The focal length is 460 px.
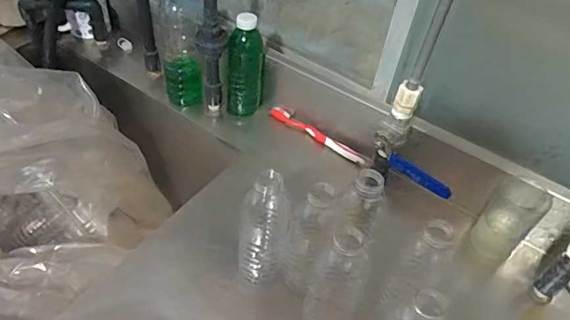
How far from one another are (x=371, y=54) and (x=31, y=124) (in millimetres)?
550

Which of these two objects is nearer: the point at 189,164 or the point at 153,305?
the point at 153,305

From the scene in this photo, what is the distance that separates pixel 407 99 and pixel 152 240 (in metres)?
0.37

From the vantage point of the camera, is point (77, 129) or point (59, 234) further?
point (59, 234)

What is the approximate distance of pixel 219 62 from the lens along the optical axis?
0.75 m

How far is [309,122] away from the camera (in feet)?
2.73

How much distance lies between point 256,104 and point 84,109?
28.7 centimetres

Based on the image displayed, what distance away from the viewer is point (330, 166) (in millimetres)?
759

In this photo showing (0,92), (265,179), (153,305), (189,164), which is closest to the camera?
(265,179)

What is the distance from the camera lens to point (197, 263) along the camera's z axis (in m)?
0.59

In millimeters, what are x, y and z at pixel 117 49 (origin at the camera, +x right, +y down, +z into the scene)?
(-357, -235, 972)

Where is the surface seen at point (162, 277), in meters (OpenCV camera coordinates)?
(-0.154, 0.148, 0.575)

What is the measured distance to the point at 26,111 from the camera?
25.81 inches

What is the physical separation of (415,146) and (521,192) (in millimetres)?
161

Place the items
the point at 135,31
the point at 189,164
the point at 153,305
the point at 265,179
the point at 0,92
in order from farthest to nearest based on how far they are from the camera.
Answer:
1. the point at 189,164
2. the point at 135,31
3. the point at 0,92
4. the point at 153,305
5. the point at 265,179

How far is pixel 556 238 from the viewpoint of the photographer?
0.64m

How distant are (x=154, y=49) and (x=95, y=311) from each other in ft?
1.60

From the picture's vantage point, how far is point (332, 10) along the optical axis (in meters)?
0.82

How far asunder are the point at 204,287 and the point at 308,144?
0.30 metres

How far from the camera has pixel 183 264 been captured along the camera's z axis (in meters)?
0.59

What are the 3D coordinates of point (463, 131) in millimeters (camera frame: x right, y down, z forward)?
(283, -45, 754)

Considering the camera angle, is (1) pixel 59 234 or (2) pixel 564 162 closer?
(2) pixel 564 162

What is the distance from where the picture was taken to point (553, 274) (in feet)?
1.92
